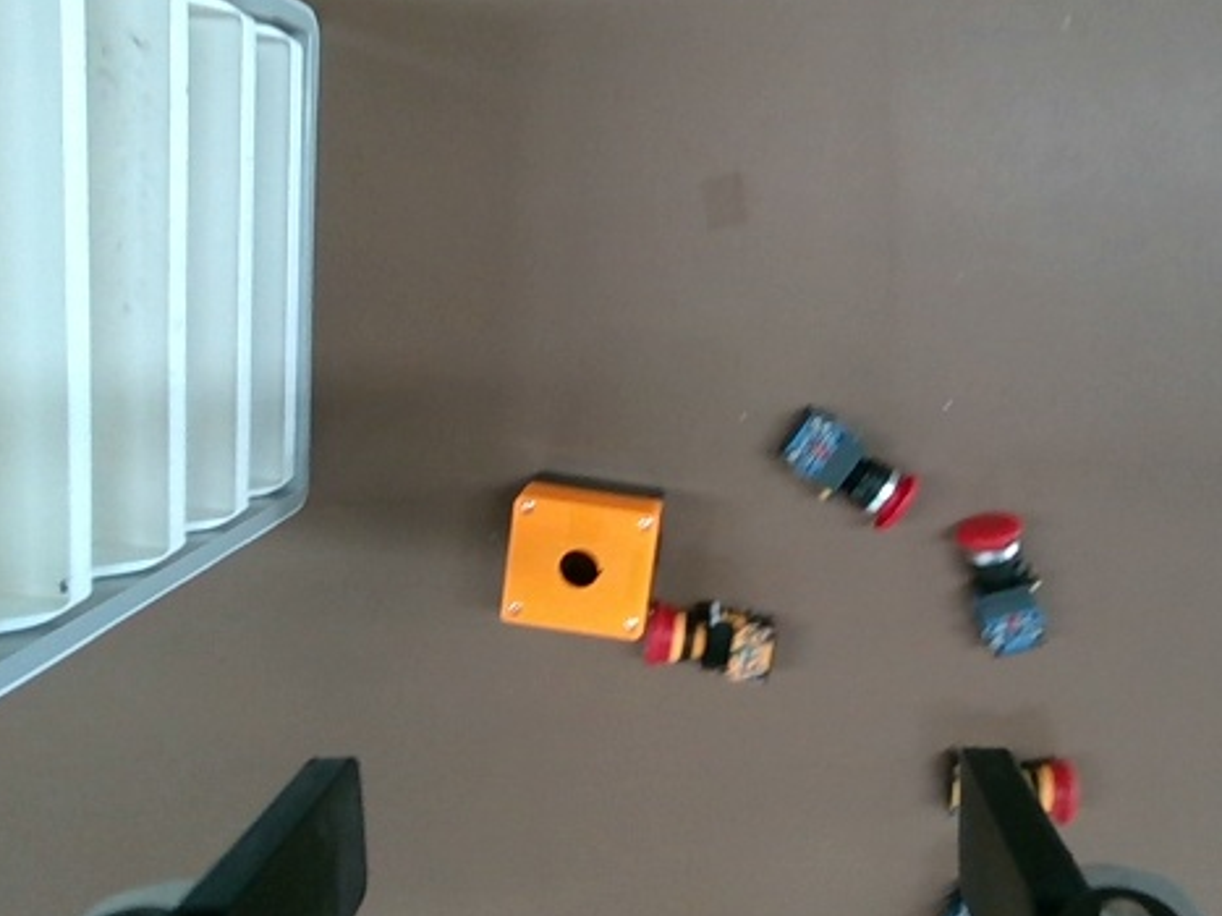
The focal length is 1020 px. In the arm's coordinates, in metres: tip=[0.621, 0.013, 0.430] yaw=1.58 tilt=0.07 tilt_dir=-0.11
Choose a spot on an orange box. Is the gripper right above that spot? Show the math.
Orange box: pixel (582, 561)
Where the gripper would land: (719, 381)
Error right in the picture ~ -0.076 m
Error up in the picture ~ -0.089 m
Picture right, in the arm's axes = (cos(yaw), sin(yaw)) = (cos(1.58), sin(1.58)) = (-0.009, 1.000)
Picture up, in the arm's axes = (-sin(yaw), cos(yaw)) = (-1.000, -0.009)
Move = error right * picture right + error up * picture up = -0.076 * (-0.009, 1.000) + (-0.089) * (-1.000, -0.009) = (0.090, -0.075) m
New position = tip + move = (0.621, 0.013) + (0.090, -0.075) = (0.711, -0.062) m
Distance to move = sqrt(0.090**2 + (-0.075)**2) = 0.117 m
Lined up (within 0.02 m)? 0.117 >= 0.02, so no
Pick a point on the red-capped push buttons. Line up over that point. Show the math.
Red-capped push buttons: pixel (846, 467)
Where the gripper would land: (719, 381)
Error right in the picture ~ 0.072 m
Error up in the picture ~ -0.048 m
Picture right, in the arm's axes = (cos(yaw), sin(yaw)) = (cos(1.58), sin(1.58)) = (-0.009, 1.000)
Picture up, in the arm's axes = (-sin(yaw), cos(yaw)) = (-1.000, -0.009)
Move = error right * picture right + error up * picture up = 0.072 * (-0.009, 1.000) + (-0.048) * (-1.000, -0.009) = (0.047, 0.072) m
New position = tip + move = (0.621, 0.013) + (0.047, 0.072) = (0.668, 0.085) m
Distance to move = sqrt(0.047**2 + 0.072**2) = 0.086 m
Lined up before the move (within 0.02 m)? 0.086 >= 0.02, so no
